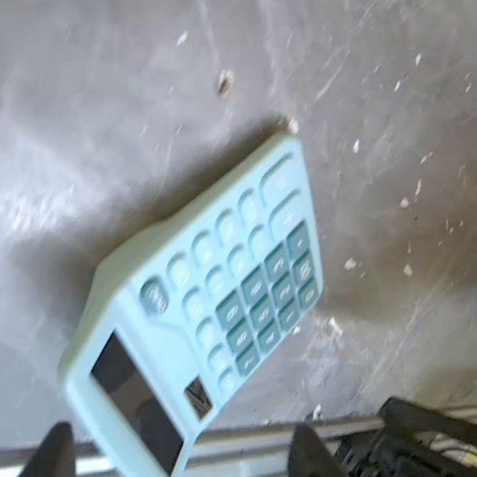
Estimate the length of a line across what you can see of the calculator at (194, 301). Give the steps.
Actual size: about 14.6 cm
Edge pixels: (93, 437), (303, 156)
Size in pixels = sqrt((303 - 93)^2 + (437 - 156)^2) = 351 px
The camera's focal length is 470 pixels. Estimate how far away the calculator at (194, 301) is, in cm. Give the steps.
Distance from the camera = focal length * actual size / size in pixels = 470 * 14.6 / 351 = 19.5 cm
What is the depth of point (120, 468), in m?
0.198
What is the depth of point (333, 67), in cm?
23.0
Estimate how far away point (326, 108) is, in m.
0.239
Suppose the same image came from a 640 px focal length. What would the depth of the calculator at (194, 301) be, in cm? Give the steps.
Distance from the camera = focal length * actual size / size in pixels = 640 * 14.6 / 351 = 26.6 cm
